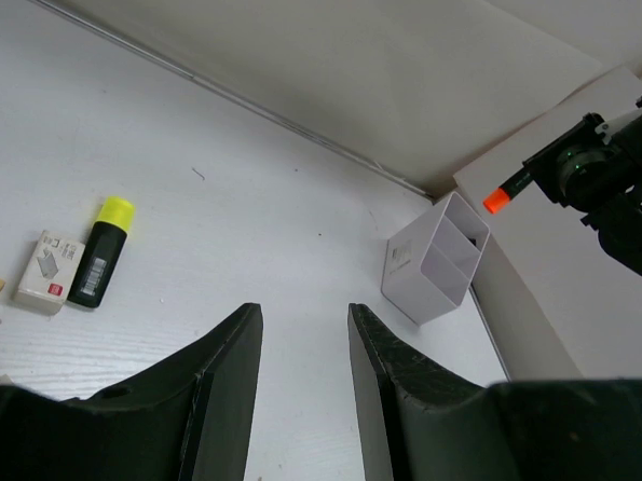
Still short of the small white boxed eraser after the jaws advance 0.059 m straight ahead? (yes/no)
yes
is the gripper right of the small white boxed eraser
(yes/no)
yes
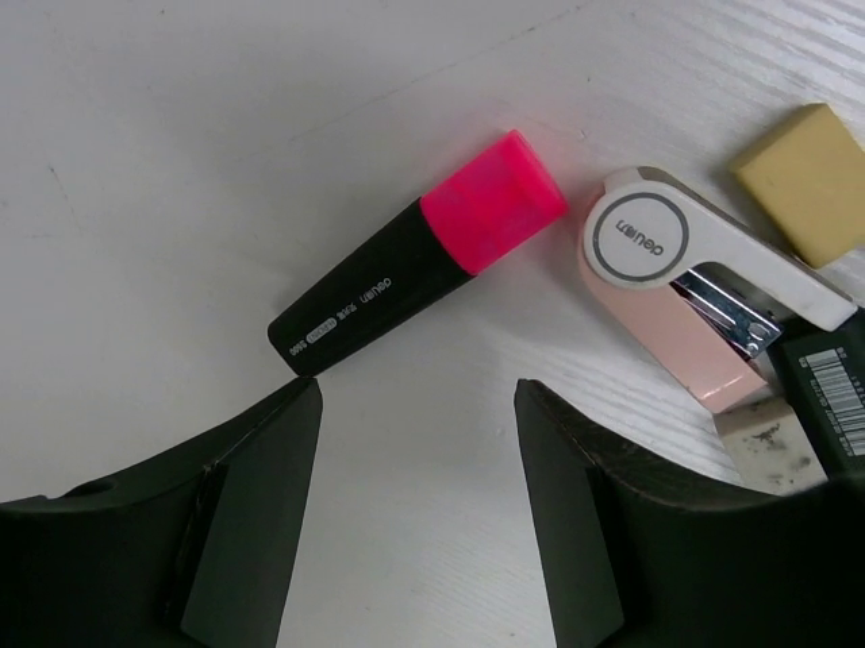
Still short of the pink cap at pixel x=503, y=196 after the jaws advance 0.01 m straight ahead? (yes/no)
yes
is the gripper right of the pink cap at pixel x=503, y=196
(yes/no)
no
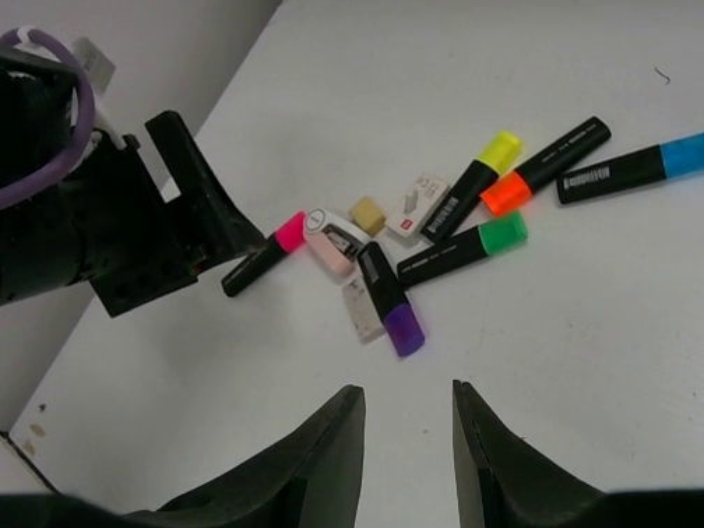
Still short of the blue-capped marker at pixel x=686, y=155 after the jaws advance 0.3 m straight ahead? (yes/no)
no
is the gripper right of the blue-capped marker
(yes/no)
no
